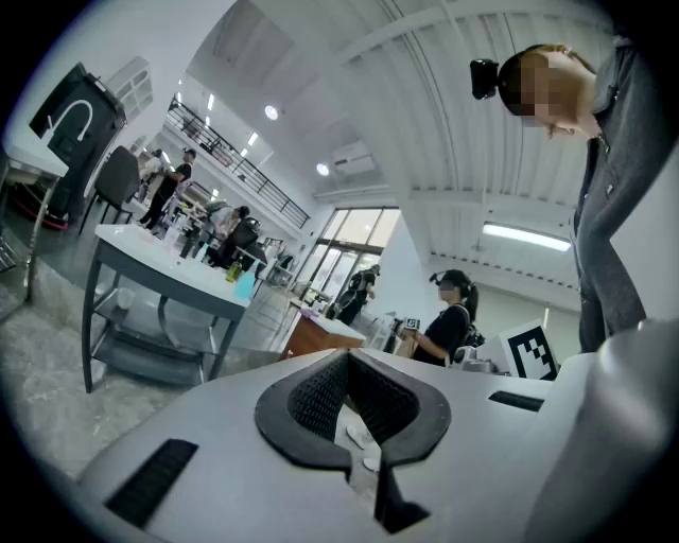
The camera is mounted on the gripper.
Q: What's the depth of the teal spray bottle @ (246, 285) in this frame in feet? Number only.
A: 2.2
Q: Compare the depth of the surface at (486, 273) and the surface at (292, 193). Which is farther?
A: surface at (292, 193)
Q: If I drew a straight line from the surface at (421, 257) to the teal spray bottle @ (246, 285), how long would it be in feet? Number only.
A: 11.4
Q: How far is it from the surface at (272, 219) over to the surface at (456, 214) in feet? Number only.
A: 21.0
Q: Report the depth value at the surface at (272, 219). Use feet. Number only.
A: 20.4
